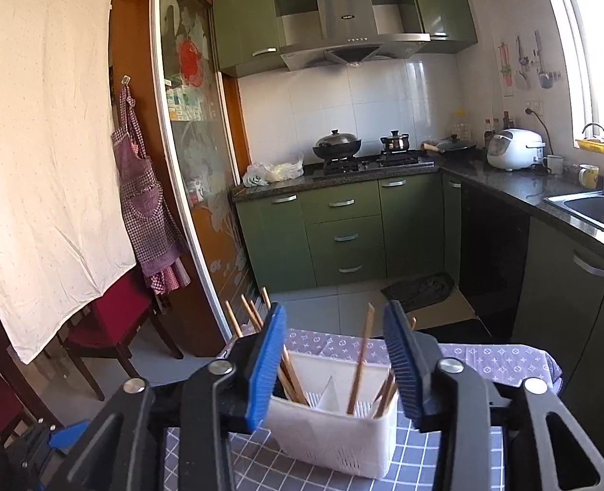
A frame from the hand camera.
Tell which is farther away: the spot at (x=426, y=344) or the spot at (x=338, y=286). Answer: The spot at (x=338, y=286)
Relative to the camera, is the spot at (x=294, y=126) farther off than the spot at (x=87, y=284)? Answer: Yes
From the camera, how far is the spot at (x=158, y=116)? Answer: ~105 centimetres
